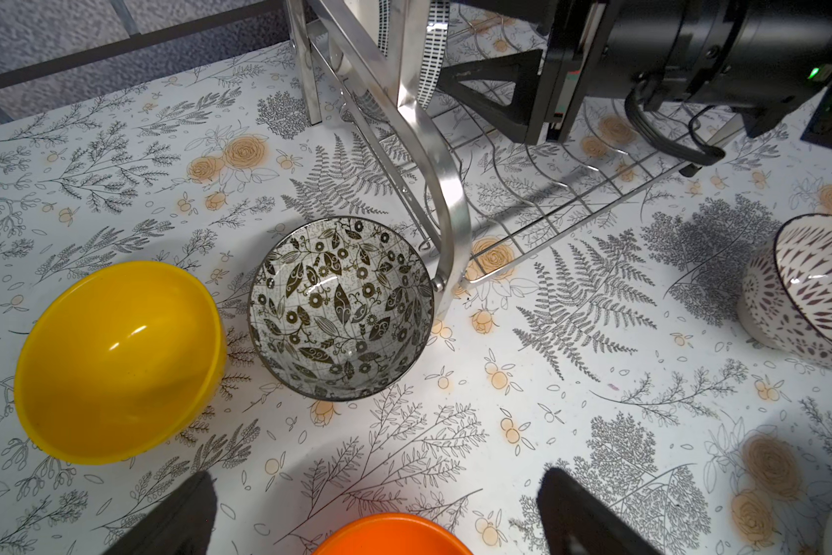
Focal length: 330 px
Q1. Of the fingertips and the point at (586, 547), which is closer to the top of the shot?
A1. The fingertips.

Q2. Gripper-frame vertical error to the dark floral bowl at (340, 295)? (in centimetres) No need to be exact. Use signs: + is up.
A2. -3

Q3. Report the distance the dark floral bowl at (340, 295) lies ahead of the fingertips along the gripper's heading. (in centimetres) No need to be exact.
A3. 17

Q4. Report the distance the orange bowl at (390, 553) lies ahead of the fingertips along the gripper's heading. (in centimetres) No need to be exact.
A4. 5

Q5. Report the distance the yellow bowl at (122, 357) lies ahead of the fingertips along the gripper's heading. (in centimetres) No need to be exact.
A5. 13

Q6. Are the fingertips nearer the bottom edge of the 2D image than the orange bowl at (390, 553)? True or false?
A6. False.

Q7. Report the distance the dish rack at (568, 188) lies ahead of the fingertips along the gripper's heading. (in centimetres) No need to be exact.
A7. 27

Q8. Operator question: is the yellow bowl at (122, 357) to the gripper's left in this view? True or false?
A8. True.

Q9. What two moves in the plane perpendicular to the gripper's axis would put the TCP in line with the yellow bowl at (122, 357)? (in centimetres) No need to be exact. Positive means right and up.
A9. [-17, -5]

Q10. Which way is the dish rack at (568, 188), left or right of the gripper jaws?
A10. right

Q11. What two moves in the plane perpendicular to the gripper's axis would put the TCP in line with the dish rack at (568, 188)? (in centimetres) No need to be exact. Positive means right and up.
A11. [19, 3]

